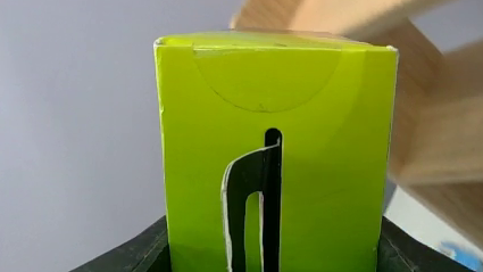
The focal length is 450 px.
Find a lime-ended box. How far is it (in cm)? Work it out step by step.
Position in the image: (275, 120)
Opposite edges: (167, 217), (380, 217)
Apparent size = 380 - 167 = 213 px
True size: about 4.9 cm
Distance = focal length * true size / apparent size = 450 * 4.9 / 213 = 10.4 cm
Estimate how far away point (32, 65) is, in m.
0.617
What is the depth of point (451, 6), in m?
0.667
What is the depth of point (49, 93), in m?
0.626
